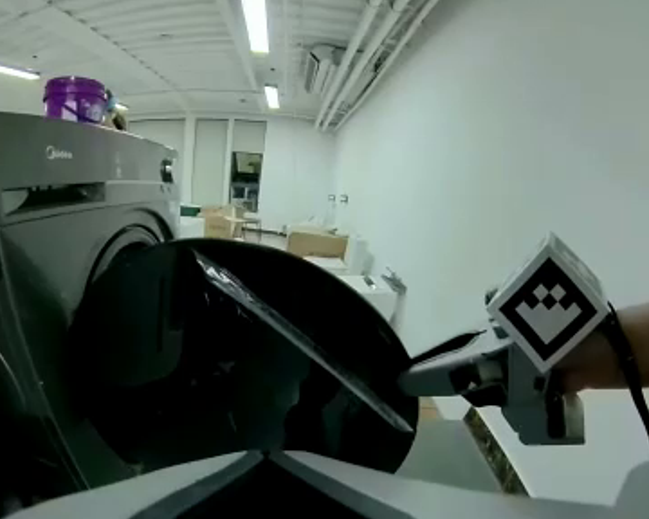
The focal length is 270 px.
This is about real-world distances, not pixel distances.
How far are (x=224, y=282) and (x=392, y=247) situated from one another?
2192 millimetres

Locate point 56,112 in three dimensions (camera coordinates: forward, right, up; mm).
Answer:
(436, -590, 397)

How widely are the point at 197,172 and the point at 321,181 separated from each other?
2.529m

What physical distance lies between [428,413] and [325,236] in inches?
83.81

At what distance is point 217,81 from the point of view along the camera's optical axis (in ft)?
13.145

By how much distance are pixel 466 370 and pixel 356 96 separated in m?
4.482

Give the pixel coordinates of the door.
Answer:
(247, 352)

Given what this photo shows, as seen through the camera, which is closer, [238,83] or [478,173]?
[478,173]

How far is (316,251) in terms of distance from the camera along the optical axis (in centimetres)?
301.4

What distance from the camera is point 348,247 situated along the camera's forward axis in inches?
115.23

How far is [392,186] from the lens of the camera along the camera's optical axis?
2.512m

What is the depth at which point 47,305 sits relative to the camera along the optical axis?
0.245m

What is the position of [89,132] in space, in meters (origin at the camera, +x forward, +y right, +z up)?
(0.306, -0.329, 0.212)

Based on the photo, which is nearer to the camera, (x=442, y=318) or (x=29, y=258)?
(x=29, y=258)

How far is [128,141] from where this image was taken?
0.417m

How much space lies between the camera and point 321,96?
4325 mm

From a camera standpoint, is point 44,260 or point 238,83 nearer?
point 44,260

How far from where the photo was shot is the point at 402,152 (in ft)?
7.781
